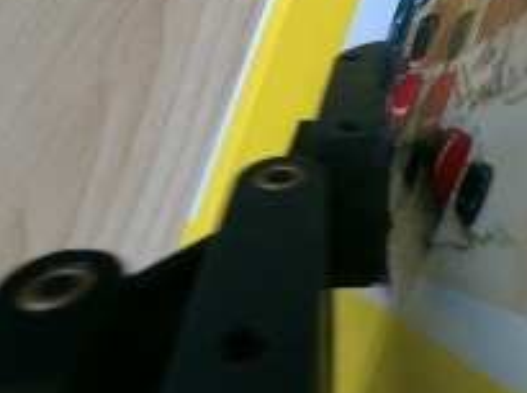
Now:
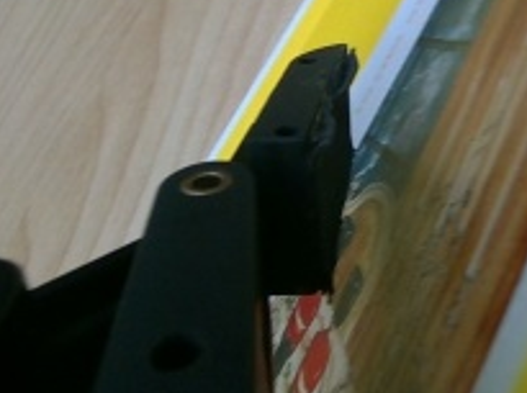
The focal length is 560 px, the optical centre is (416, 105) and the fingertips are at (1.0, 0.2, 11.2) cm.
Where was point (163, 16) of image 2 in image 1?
out of view
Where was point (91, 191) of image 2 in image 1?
[94, 173]
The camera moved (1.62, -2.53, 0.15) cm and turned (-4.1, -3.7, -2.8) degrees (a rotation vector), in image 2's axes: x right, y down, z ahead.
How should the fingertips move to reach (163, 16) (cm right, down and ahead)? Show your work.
Match in image 1: out of view, so can't triangulate
Depth by eye ≈ 20.1 cm
Right of the camera = (x - centre x) × depth / focal length = (163 - 416) × 20.1 / 560 = -9.1 cm
Down from the camera = (y - centre y) × depth / focal length = (16 - 105) × 20.1 / 560 = -3.2 cm
Offset = (right, down, depth) - fingertips = (-9.1, -3.2, 20.1) - (1.0, 0.2, 11.2) = (-10.1, -3.4, 8.9) cm
Between the fingers? no
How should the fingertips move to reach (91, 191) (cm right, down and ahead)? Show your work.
Match in image 1: (94, 173)
Lens distortion: small
With the camera's turn undone = (94, 173) rotated by (4.1, 3.7, 2.8) degrees = (140, 117)
Parallax in y = 117 - 191 = -74 px
Pixels from centre = 117 - 105 = 12 px
Depth = (focal length × move down - pixels from centre × move ahead) / parallax = (560 × (-2.53) - 12 × 0.15) / (-74) = (-1416.8 - 1.8) / (-74) = -1418.6 / (-74) = 19.2 cm
Right of the camera ≈ -11.3 cm
Down from the camera ≈ 3.0 cm
Offset = (right, down, depth) - fingertips = (-11.3, 3.0, 19.2) - (1.0, 0.2, 11.2) = (-12.3, 2.8, 8.0) cm
Between the fingers? no
